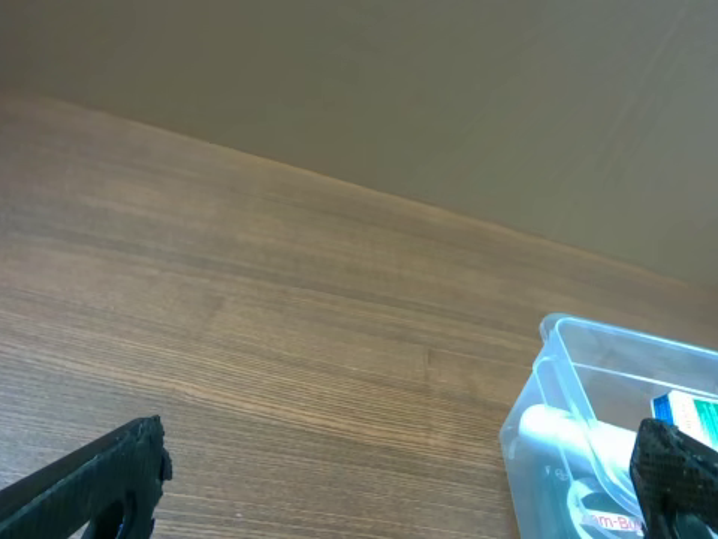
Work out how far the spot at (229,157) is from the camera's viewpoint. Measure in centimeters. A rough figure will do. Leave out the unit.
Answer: 58
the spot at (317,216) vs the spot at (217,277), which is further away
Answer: spot at (317,216)
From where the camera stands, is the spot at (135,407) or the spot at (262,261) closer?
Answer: spot at (135,407)
